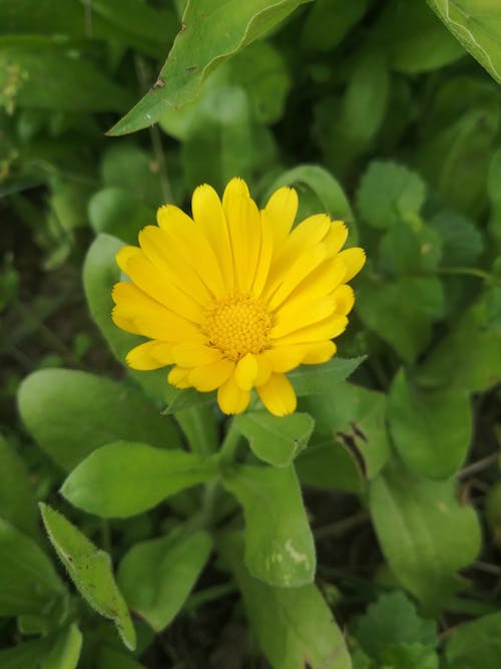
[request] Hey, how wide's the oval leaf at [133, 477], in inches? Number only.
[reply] 0.7
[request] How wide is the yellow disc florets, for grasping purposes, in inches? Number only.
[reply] 0.6
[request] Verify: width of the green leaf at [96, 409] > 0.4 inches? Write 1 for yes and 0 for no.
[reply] 1
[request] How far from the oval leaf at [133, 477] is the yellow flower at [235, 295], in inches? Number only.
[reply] 2.1
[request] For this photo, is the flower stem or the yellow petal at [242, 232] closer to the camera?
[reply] yellow petal
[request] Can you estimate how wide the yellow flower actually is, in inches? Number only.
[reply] 2.1
